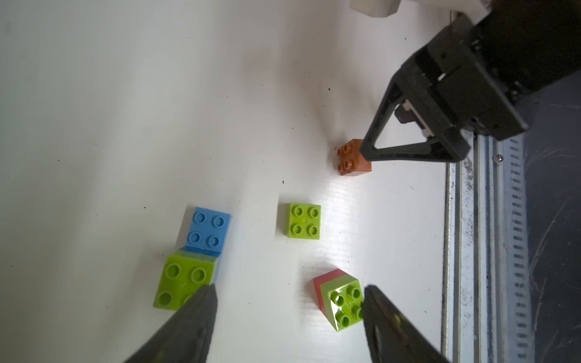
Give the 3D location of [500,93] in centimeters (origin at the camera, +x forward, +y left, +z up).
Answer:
(10.7, -11.1, 4.3)

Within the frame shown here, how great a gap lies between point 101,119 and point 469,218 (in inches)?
16.69

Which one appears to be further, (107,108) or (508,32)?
(107,108)

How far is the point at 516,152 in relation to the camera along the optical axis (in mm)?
290

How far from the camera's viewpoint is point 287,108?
0.229 meters

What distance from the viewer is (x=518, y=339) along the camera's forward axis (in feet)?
0.802

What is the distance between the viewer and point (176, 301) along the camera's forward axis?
0.431 feet

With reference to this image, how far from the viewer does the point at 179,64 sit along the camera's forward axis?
21.1 cm

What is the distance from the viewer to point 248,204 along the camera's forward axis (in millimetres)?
206

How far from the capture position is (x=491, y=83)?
10.8 cm

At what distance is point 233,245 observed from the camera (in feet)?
0.650

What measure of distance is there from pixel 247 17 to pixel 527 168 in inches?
16.69

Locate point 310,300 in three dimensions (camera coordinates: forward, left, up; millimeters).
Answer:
(206, -21, -114)

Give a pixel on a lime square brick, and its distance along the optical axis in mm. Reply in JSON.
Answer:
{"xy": [186, 279], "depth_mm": 134}

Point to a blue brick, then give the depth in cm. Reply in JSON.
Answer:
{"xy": [208, 229], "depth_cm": 17.7}

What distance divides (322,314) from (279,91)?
0.748ft

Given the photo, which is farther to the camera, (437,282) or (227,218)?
(437,282)

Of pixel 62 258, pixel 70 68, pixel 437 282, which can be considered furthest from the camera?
pixel 437 282

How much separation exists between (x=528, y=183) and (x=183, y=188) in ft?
1.472
